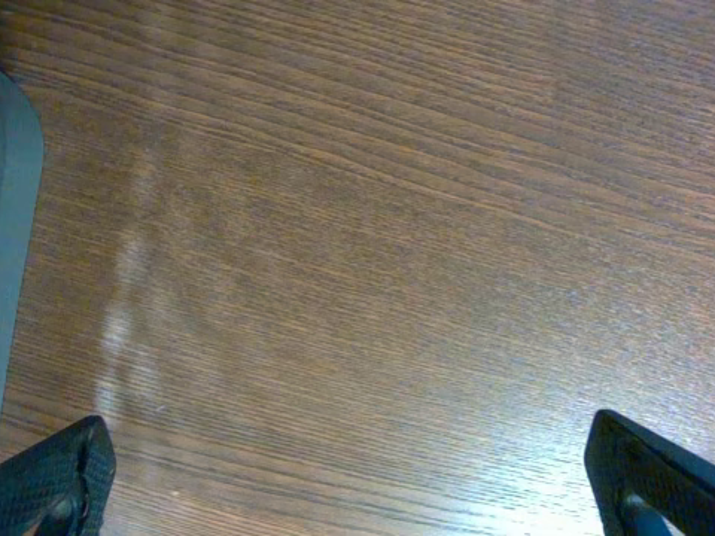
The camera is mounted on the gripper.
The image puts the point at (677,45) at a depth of 20.1 cm.
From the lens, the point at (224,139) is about 21.5 cm away.
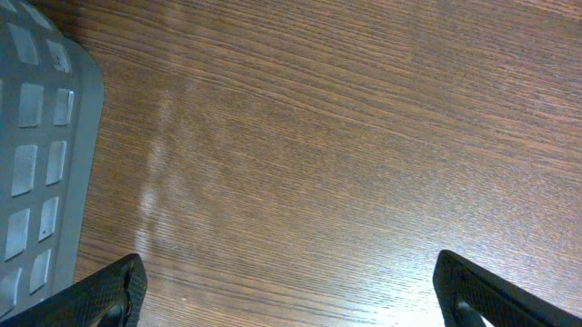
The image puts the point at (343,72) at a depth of 21.2 cm.
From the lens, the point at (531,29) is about 20.1 cm away.
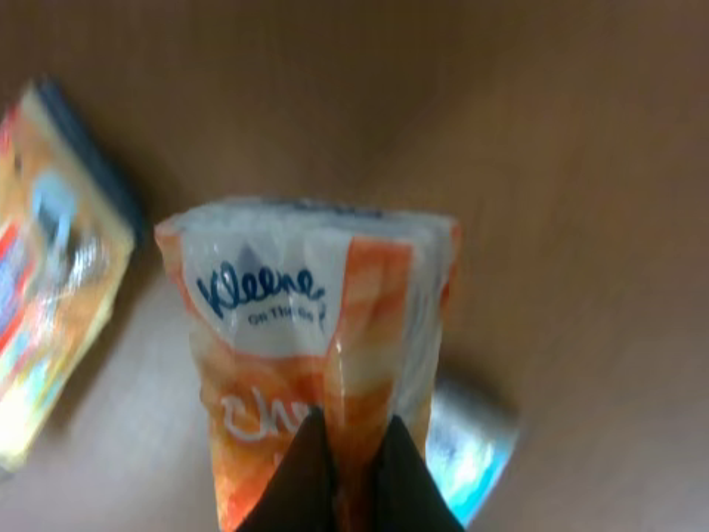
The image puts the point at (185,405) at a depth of 26.4 cm.
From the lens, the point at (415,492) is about 6.4 cm away.
